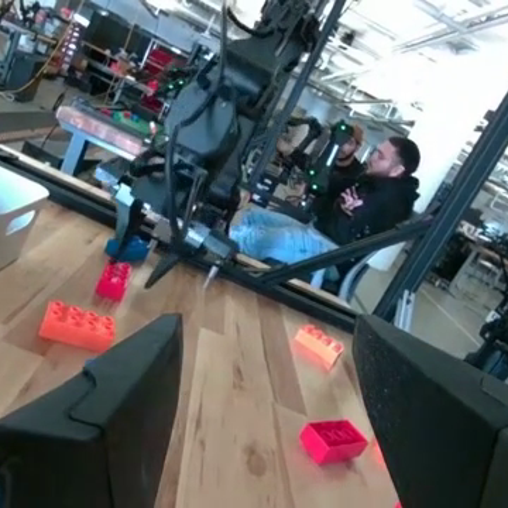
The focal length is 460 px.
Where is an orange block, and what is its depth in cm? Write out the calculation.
Pixel: (72, 326)
Edge pixels: (44, 317), (113, 339)
Size in pixels = √((113 - 44)² + (339 - 317)²) = 72 px
True size ≈ 6.3 cm
Distance = focal length · true size / size in pixels = 460 · 6.3 / 72 = 40.2 cm
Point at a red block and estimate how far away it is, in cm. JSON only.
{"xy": [333, 442], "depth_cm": 42.6}
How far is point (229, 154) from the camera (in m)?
0.44
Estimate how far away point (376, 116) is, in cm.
446.5
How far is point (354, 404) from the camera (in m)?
0.56
